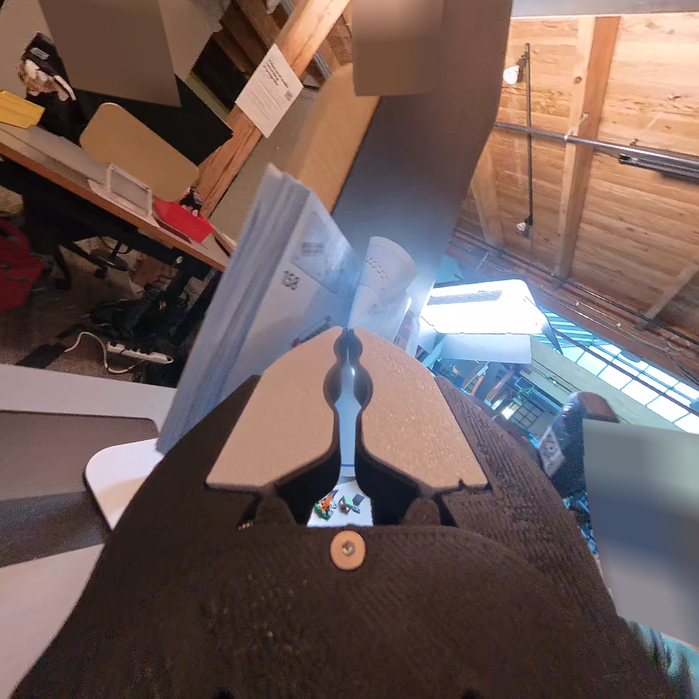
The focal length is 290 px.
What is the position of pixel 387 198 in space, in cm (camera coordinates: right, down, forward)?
(2.6, -10.4, 20.1)

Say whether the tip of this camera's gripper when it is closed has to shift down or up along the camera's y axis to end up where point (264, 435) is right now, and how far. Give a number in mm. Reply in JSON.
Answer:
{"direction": "down", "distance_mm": 31}

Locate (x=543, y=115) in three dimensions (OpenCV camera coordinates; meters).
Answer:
(1.879, -2.263, 2.837)

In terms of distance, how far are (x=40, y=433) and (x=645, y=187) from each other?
4224 millimetres

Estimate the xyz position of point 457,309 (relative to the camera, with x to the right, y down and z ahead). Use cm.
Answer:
(26.2, -9.6, 70.8)

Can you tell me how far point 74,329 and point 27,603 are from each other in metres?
1.716

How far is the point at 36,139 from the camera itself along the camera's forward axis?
1.057 metres

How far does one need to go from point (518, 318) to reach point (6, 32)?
6.598m

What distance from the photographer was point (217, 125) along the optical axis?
3.600 feet

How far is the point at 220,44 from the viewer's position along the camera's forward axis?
492.9 centimetres

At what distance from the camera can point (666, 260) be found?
3.285 m

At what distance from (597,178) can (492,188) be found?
4.622 feet

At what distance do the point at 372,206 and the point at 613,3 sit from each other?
1698 millimetres

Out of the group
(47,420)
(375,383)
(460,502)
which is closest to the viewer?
(460,502)

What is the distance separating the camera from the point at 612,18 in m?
1.885

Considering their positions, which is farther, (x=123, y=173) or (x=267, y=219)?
(x=123, y=173)

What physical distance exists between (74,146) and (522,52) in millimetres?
3376

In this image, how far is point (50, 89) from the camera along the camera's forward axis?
112.2 cm

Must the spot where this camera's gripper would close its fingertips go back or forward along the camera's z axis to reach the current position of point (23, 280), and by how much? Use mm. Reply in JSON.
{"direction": "forward", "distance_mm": 1059}

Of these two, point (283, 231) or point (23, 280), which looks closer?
point (283, 231)

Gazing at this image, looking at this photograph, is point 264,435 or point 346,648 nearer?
point 346,648

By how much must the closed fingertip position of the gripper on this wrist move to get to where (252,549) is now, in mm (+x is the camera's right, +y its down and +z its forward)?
(-16, 43, -94)

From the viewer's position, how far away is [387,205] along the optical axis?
0.205m

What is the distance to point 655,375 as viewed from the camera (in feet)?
16.188

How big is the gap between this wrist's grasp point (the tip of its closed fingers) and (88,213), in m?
1.457

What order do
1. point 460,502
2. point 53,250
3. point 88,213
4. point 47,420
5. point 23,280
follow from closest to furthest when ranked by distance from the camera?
point 460,502 < point 47,420 < point 88,213 < point 23,280 < point 53,250

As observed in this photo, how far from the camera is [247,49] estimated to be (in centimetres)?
475.8
